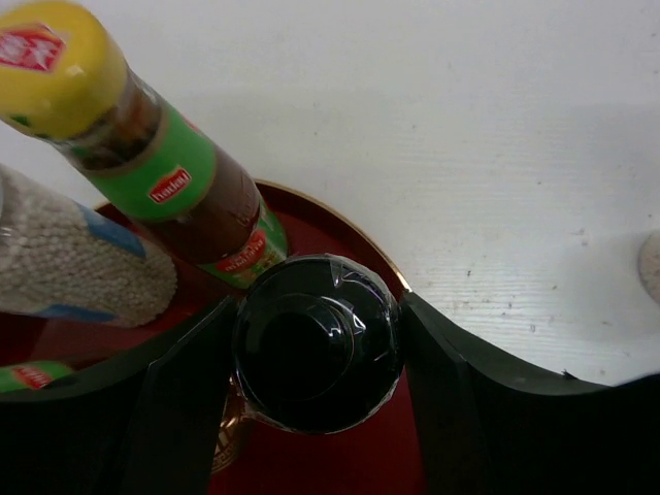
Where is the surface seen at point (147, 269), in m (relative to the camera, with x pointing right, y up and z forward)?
(-0.108, -0.011, 0.236)

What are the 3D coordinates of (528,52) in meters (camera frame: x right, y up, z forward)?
(0.147, 0.148, 0.299)

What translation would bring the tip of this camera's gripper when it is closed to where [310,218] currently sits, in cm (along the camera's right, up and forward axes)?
(-0.9, 4.1, 11.8)

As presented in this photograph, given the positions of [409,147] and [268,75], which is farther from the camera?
[268,75]

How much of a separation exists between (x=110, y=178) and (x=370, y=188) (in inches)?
7.35

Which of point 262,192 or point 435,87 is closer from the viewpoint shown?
point 262,192

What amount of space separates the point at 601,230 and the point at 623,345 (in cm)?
7.3

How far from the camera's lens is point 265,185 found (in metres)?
0.26

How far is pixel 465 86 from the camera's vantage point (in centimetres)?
29.6

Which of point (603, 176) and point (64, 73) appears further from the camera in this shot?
point (603, 176)

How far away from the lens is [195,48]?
328 millimetres

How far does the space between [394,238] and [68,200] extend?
0.18 meters

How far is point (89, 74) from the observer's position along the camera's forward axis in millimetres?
92

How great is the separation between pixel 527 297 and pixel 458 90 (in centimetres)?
15.6

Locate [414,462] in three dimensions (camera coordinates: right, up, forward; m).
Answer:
(0.047, -0.120, 0.229)

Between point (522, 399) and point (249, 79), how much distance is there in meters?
0.32

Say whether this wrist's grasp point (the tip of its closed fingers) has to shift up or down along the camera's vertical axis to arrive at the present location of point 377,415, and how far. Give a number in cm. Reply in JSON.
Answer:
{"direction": "down", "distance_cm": 7.8}

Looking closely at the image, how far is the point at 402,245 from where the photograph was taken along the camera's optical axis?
0.880 feet

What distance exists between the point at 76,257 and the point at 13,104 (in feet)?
0.35

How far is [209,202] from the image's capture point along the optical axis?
0.497 ft

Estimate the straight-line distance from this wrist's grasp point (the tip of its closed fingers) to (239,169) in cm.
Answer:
7.0

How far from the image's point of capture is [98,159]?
11.2 centimetres

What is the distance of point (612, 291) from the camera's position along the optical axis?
248 mm

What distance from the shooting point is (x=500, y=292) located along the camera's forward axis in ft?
0.83

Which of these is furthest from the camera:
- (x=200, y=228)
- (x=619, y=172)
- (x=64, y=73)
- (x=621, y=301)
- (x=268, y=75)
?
(x=268, y=75)

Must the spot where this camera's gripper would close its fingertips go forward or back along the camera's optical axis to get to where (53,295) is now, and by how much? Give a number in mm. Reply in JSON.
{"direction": "forward", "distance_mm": 29}

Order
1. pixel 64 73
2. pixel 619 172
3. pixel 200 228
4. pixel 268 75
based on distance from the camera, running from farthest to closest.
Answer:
1. pixel 268 75
2. pixel 619 172
3. pixel 200 228
4. pixel 64 73
